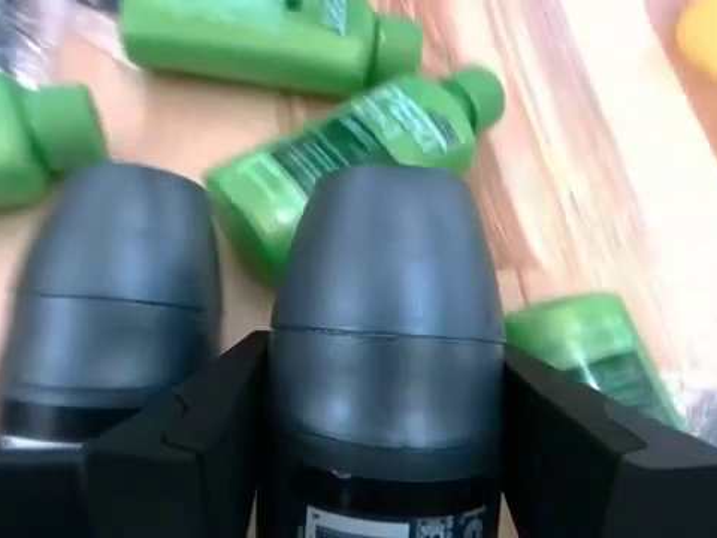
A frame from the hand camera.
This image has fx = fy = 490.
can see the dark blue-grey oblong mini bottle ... YES
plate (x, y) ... Not in frame
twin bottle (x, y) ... (117, 292)
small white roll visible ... NO
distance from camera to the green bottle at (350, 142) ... 13.5 centimeters
